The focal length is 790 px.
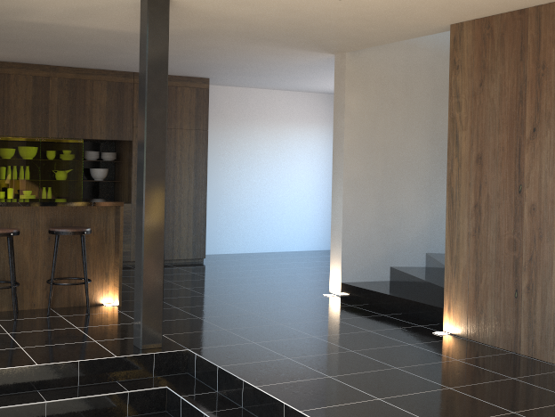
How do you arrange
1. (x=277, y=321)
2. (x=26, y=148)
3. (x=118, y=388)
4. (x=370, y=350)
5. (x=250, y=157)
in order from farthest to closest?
(x=250, y=157), (x=26, y=148), (x=277, y=321), (x=370, y=350), (x=118, y=388)

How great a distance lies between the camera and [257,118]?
1290cm

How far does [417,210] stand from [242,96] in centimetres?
473

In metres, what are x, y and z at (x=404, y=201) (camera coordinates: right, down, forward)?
(1.44, -0.08, 8.95)

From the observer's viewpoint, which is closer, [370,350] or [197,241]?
[370,350]

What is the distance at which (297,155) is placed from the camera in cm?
1330

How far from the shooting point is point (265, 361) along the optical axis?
5.80 metres

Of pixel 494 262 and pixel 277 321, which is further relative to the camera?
pixel 277 321

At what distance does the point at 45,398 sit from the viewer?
541 cm

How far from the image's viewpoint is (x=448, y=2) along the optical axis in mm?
5914

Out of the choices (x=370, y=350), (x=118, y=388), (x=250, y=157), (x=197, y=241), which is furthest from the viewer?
(x=250, y=157)

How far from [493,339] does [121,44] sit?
4894mm

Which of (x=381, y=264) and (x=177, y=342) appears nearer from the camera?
(x=177, y=342)

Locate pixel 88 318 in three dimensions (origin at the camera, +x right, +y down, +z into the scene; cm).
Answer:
(-172, 100, 726)

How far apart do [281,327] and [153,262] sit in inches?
59.1

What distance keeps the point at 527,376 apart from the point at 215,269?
592cm

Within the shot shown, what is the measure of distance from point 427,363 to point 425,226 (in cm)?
333

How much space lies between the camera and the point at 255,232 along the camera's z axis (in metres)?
13.0

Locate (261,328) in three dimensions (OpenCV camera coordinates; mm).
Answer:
(-136, 1046, 6972)

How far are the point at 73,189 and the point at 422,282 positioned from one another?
5402 millimetres

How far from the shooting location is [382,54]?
346 inches

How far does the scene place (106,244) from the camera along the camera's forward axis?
796 cm

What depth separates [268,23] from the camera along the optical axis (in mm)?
6991
